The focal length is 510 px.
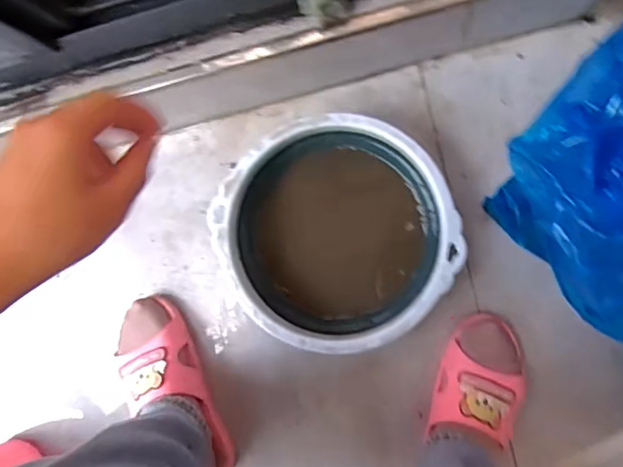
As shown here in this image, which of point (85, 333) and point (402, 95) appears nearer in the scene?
point (402, 95)

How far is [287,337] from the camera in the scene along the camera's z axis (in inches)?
20.14

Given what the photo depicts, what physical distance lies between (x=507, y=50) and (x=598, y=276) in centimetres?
30.2

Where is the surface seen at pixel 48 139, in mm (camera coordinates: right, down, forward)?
(-129, -47, 261)

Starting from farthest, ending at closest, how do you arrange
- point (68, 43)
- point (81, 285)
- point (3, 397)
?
1. point (81, 285)
2. point (3, 397)
3. point (68, 43)

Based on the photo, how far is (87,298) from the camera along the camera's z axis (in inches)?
33.48

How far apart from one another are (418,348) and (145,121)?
40.8 cm

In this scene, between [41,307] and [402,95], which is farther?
[41,307]

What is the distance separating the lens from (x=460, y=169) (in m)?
0.569

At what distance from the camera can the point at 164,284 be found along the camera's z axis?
2.073 ft

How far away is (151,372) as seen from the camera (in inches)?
22.56

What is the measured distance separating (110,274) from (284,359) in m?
0.420

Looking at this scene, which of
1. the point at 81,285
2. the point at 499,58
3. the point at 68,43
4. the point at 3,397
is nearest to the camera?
the point at 68,43

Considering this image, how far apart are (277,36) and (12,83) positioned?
260mm

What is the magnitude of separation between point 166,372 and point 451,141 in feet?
1.331

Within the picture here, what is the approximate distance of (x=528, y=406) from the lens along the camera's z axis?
1.861 feet

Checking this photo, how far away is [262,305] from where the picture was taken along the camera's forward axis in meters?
0.521

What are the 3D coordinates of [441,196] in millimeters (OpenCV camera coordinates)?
(126, -35, 489)

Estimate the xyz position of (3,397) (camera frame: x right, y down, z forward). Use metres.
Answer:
(-0.432, 0.231, 0.748)

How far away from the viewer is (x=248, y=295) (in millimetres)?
519

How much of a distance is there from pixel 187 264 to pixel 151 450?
249 millimetres

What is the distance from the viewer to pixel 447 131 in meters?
0.566

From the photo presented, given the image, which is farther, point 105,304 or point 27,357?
point 105,304
